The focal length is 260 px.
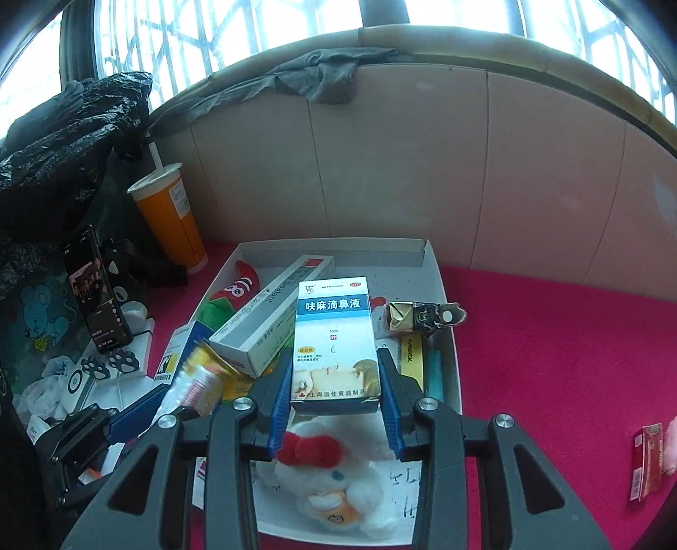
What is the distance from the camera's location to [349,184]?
0.30 meters

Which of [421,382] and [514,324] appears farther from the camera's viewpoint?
[514,324]

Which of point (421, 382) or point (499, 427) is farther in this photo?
point (421, 382)

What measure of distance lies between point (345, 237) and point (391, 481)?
0.881 ft

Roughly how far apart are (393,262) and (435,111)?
190 mm

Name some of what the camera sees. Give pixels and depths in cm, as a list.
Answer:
- white plush toy (339, 487): 11.1 cm
- white cardboard tray (414, 279): 30.7 cm
- counter (550, 339): 21.3 cm
- orange drink cup (169, 220): 30.2 cm
- gold foil carton (406, 317): 16.6 cm
- long grey sealant box (271, 322): 20.3 cm

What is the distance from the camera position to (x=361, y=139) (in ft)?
0.84

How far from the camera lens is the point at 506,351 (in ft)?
0.72

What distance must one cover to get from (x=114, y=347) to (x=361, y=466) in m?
0.33

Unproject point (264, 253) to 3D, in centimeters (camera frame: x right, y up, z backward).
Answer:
(-9.6, 4.7, -34.5)

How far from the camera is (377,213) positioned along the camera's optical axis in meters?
0.31

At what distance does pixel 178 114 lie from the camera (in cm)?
27.4

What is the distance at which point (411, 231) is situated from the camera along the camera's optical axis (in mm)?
315

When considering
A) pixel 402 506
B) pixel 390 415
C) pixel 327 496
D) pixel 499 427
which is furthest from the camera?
pixel 402 506

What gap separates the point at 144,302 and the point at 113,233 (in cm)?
18.0

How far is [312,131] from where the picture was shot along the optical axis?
264 millimetres

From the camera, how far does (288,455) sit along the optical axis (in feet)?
0.36

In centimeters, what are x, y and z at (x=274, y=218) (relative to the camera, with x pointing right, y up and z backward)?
(-8.9, 10.2, -36.9)
